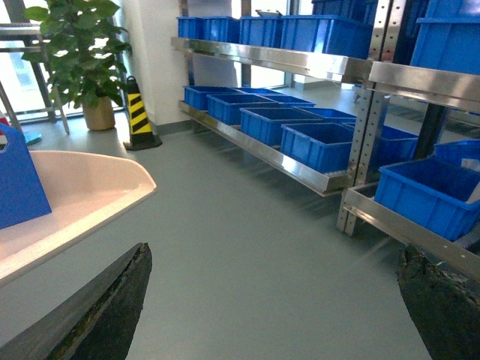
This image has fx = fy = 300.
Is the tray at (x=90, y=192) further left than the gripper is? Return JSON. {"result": true}
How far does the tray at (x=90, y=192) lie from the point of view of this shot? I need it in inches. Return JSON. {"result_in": 12}
